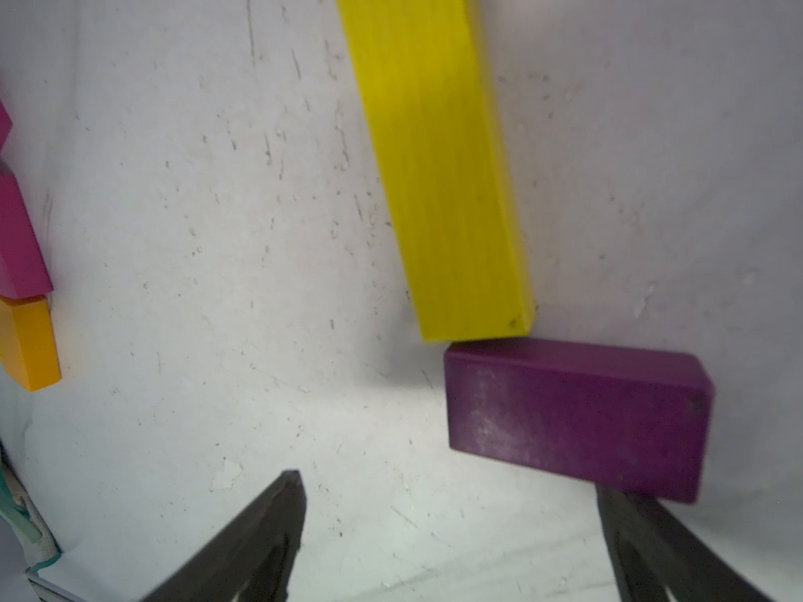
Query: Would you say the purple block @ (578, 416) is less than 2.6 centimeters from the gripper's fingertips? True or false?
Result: False.
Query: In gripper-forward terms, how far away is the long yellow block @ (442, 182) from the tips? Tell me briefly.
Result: The axial distance from the jaws to the long yellow block @ (442, 182) is 0.018 meters.
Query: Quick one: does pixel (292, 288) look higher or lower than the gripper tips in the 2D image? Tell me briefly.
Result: Pixel (292, 288) is higher in the 2D image.
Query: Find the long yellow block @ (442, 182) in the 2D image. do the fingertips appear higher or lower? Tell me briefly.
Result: In the 2D image, the fingertips appear lower than the long yellow block @ (442, 182).
